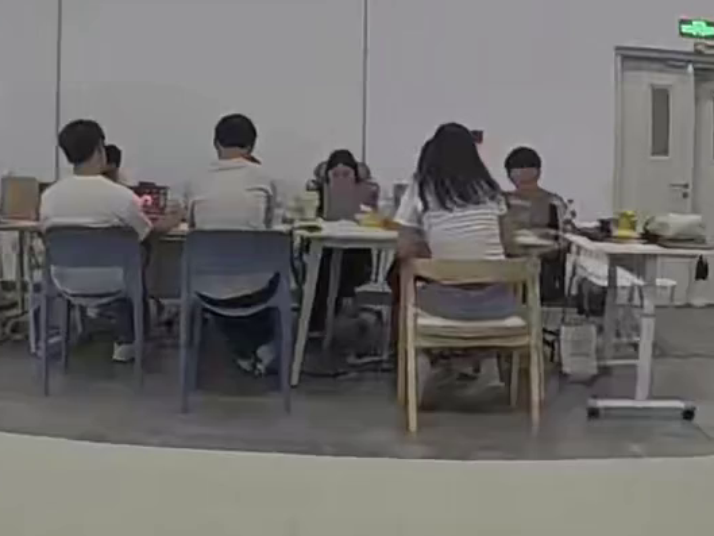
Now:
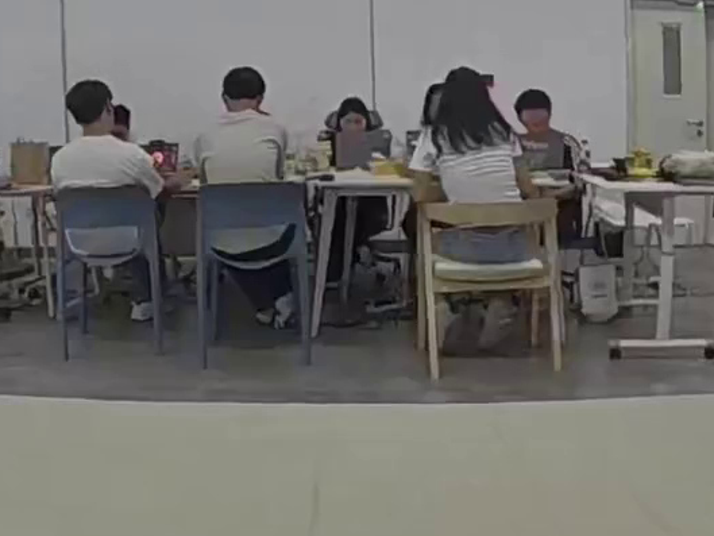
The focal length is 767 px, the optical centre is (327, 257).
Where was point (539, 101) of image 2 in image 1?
[528, 160]
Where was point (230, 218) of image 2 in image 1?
[216, 263]
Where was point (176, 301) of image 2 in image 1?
[157, 343]
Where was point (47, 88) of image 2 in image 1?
[41, 125]
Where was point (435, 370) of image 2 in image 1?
[413, 423]
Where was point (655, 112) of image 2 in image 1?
[641, 174]
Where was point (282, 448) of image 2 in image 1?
[260, 497]
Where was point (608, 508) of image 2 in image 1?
out of view
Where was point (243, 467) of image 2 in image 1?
[220, 514]
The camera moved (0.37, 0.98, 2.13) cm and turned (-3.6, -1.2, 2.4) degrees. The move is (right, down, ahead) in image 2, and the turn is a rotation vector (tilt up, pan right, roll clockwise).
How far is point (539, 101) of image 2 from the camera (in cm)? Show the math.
In image 1: (528, 160)
Lens distortion: too large to triangulate
Depth ~ 430.8 cm
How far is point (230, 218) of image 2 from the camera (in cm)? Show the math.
In image 1: (216, 263)
Lens distortion: small
Without the rotation = (216, 263) rotated by (3.6, 1.2, -2.4) degrees = (232, 219)
Disparity in x = 232 - 230 = 2 px, too small to triangulate
Depth ~ 320.9 cm
